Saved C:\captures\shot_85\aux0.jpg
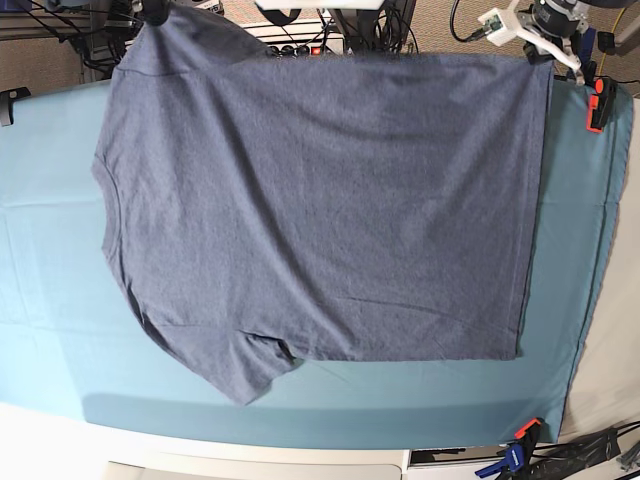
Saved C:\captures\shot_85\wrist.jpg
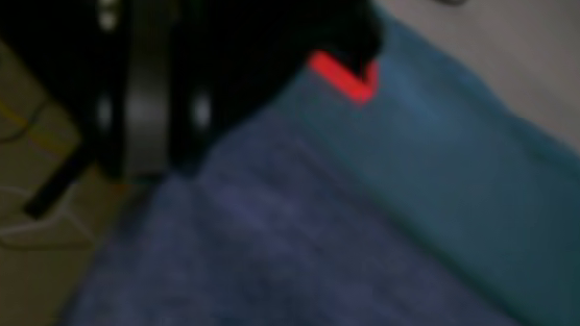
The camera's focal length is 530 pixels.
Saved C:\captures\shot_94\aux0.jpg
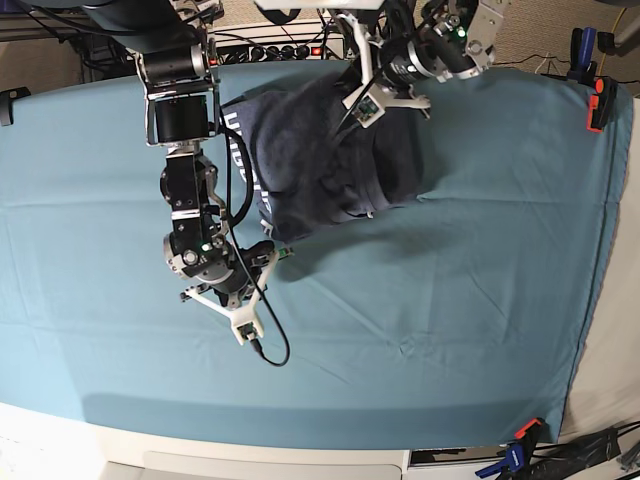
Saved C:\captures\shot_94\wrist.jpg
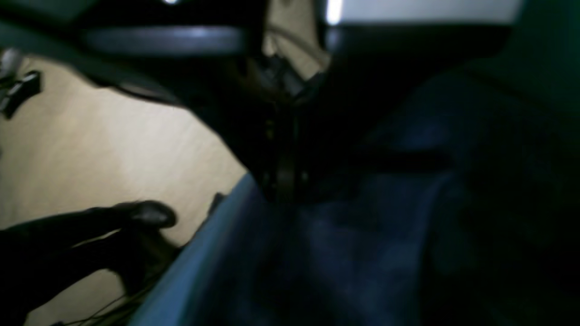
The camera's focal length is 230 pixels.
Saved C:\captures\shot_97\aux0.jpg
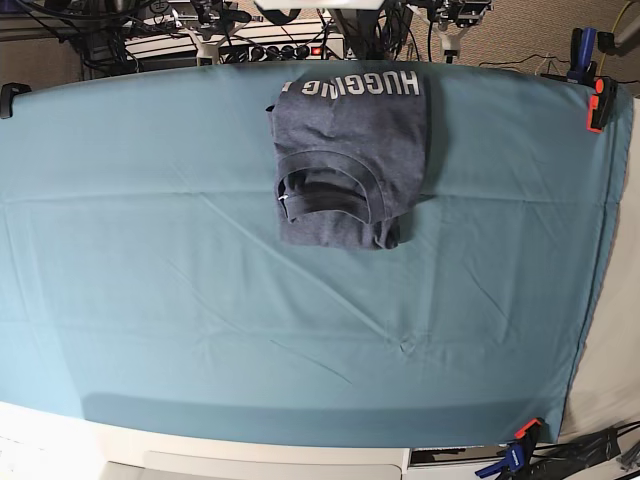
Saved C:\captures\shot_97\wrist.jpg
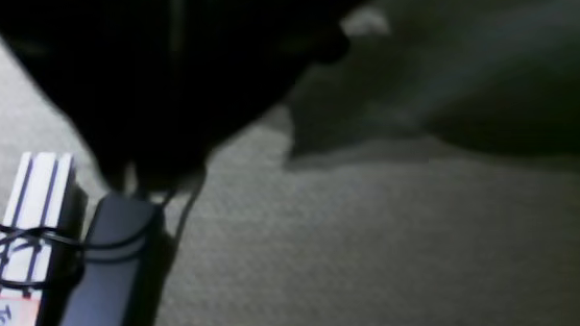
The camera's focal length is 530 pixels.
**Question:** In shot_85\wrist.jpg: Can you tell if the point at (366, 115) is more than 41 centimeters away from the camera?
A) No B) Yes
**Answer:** A

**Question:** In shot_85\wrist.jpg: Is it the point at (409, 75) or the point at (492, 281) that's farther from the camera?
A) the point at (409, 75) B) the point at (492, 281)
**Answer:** A

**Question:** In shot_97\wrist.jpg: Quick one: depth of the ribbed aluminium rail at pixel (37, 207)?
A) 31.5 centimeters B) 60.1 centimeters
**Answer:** B

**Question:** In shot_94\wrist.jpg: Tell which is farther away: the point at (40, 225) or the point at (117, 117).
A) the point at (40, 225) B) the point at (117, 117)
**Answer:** B

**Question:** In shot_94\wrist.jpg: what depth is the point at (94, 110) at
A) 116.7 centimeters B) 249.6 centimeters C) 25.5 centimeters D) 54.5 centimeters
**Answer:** A

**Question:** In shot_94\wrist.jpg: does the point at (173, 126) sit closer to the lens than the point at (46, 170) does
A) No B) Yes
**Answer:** B

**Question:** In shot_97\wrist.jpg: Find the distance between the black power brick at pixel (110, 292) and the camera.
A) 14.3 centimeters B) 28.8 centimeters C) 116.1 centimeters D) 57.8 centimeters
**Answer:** D

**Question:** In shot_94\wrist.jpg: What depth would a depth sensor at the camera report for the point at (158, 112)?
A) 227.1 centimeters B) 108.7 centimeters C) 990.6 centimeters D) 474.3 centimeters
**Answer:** B

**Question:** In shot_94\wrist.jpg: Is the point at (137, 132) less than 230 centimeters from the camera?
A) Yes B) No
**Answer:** A

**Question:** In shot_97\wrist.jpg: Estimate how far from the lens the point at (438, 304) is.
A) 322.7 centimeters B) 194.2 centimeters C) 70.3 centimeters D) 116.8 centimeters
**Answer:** C

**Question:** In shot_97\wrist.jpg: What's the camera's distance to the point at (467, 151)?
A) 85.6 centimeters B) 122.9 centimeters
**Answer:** A

